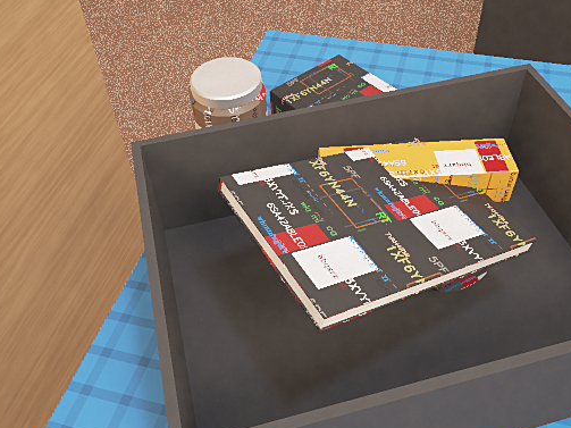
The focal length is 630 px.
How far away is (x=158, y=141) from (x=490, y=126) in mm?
349

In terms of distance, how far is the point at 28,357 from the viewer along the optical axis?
3.397ft

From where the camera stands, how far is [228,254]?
0.63 m

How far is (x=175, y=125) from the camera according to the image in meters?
2.12

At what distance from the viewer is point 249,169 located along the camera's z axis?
24.69 inches

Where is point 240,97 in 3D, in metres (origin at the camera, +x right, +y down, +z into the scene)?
(-0.045, -0.115, 0.620)

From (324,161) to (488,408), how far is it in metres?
0.23

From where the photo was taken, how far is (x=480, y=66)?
831mm

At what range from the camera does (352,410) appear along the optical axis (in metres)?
0.39

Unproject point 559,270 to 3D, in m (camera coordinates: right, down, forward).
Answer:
(0.261, 0.054, 0.600)

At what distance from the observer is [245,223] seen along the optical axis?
1.563 ft

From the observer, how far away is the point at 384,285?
442 mm

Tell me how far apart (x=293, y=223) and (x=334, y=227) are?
3.2cm

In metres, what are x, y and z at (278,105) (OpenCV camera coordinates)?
(-0.008, -0.127, 0.730)

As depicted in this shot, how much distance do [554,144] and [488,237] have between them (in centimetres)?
16.2

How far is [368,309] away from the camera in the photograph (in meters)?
0.44
